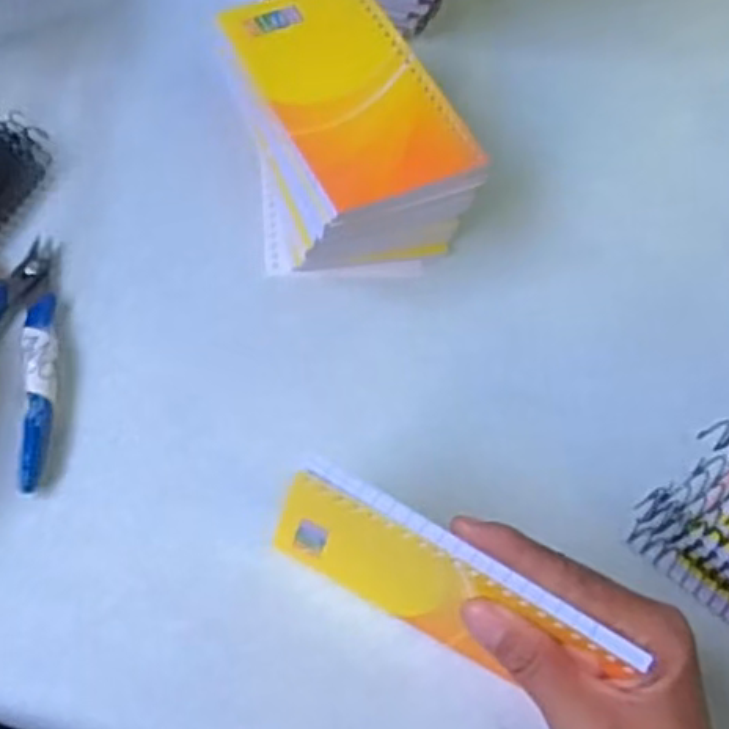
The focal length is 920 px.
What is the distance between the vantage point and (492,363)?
45.8cm

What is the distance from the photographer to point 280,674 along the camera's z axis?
0.37 metres

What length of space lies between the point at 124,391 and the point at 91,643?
11.1 cm

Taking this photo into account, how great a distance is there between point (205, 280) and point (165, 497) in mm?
115

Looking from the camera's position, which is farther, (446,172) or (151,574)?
(446,172)

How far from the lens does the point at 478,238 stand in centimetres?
49.2

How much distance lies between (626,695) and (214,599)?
15.5cm

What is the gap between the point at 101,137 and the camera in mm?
475

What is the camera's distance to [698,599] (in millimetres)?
412

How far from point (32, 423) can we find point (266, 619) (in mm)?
129

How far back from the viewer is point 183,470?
0.40m

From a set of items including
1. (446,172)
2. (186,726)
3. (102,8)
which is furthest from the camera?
(102,8)

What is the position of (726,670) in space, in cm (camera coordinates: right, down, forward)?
(14.3, 12.3, 40.7)

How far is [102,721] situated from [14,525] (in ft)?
0.28

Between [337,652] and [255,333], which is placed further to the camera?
[255,333]

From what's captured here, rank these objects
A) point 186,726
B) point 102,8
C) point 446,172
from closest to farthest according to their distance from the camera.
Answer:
1. point 186,726
2. point 446,172
3. point 102,8

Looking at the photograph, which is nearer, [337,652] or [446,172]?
[337,652]

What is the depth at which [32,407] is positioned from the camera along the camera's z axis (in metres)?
0.39

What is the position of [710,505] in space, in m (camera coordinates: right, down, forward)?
(0.130, 0.053, 0.382)

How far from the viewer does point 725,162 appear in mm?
545

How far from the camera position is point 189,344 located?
0.43 meters

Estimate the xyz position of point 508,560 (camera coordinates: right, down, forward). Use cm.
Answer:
(4.5, 6.5, 32.1)
